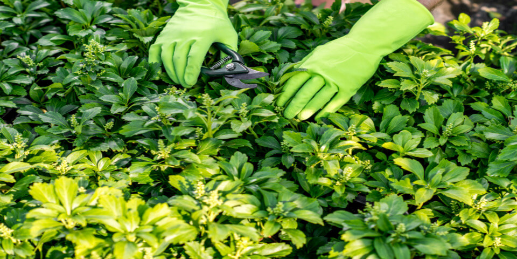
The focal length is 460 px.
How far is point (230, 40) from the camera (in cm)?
84.1
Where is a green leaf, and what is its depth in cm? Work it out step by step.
Position in the image: (431, 246)
Edge pixels: (411, 242), (450, 248)
Apparent size = √((450 − 411)² + (248 − 242)²) = 39 px
Real size ≈ 4.8 cm
Distance = focal length × real size / apparent size = 460 × 4.8 / 39 = 56.6 cm
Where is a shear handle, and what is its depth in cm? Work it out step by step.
Position in the image: (229, 52)
Edge pixels: (214, 42), (243, 62)
Apparent size = √((243 − 214)² + (62 − 42)²) = 35 px
Real size ≈ 6.2 cm
Distance = focal length × real size / apparent size = 460 × 6.2 / 35 = 81.5 cm
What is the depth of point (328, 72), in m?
0.805
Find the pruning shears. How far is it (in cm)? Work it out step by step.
Position in the image: (232, 68)
Edge pixels: (202, 67), (268, 75)
Apparent size = √((268 − 202)² + (75 − 67)²) = 66 px
Real size ≈ 11.3 cm
Distance = focal length × real size / apparent size = 460 × 11.3 / 66 = 78.8 cm
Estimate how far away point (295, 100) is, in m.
0.778
